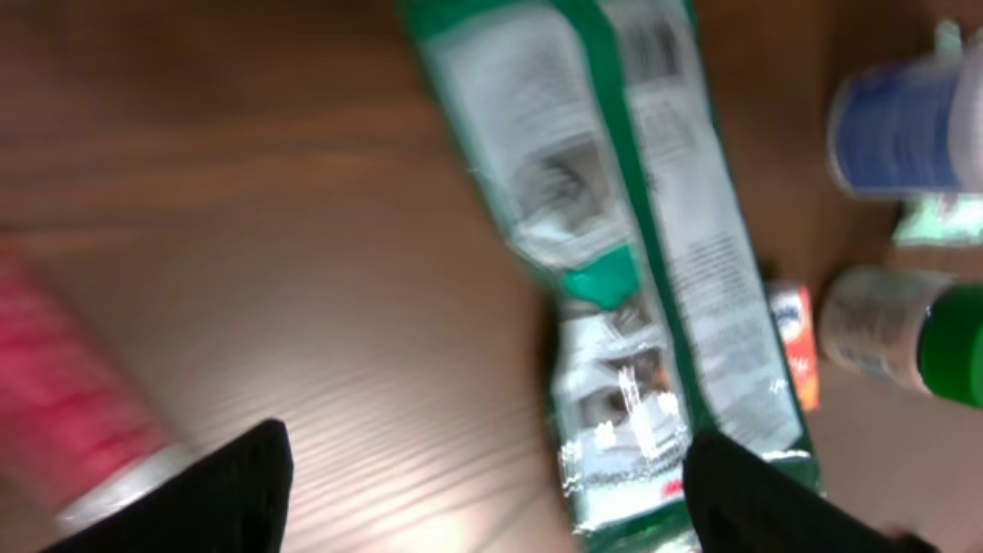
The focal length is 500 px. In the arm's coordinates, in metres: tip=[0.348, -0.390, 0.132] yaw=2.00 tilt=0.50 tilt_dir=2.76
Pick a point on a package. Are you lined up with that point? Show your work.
Package: at (569, 76)
Where the gripper would land: (377, 317)
Error right in the image: about 0.078 m
Error up in the image: about 0.106 m
Image right, in the arm's axes = (cos(yaw), sin(yaw)) = (cos(2.00), sin(2.00)) = (-0.416, 0.909)
Image up, in the arm's axes = (-sin(yaw), cos(yaw)) = (-0.909, -0.416)
Move = error right * image right + error up * image up = 0.078 * (-0.416, 0.909) + 0.106 * (-0.909, -0.416) = (-0.129, 0.027) m
Goal = tip + move = (0.348, -0.390) + (-0.129, 0.027) = (0.219, -0.363) m
Length of the move = sqrt((-0.129)^2 + 0.027^2) = 0.132 m
Lined up (within 0.02 m)? 0.132 >= 0.02, so no
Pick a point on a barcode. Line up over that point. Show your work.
Barcode: at (650, 48)
Where the gripper would land: (377, 317)
Error right in the image: about 0.121 m
Error up in the image: about 0.124 m
Image right, in the arm's axes = (cos(yaw), sin(yaw)) = (cos(2.00), sin(2.00)) = (-0.416, 0.909)
Image up, in the arm's axes = (-sin(yaw), cos(yaw)) = (-0.909, -0.416)
Move = error right * image right + error up * image up = 0.121 * (-0.416, 0.909) + 0.124 * (-0.909, -0.416) = (-0.163, 0.058) m
Goal = tip + move = (0.348, -0.390) + (-0.163, 0.058) = (0.185, -0.332) m
Length of the move = sqrt((-0.163)^2 + 0.058^2) = 0.173 m
Already lined up (within 0.02 m)? 0.173 >= 0.02, so no
